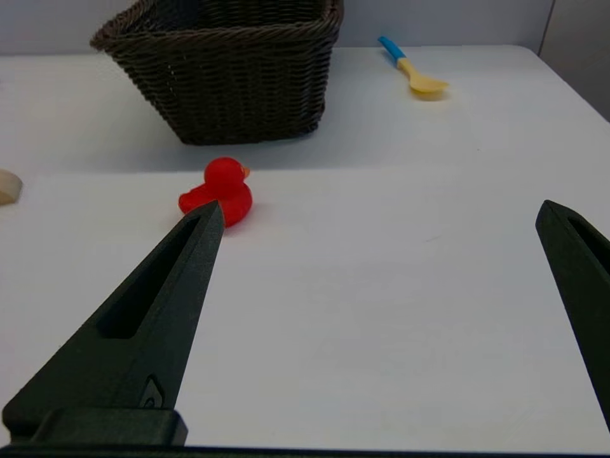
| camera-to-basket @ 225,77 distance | 33 centimetres |
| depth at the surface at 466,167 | 33 centimetres |
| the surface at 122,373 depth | 7 centimetres |
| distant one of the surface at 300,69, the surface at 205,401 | the surface at 300,69 |
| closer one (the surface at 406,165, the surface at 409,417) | the surface at 409,417 |
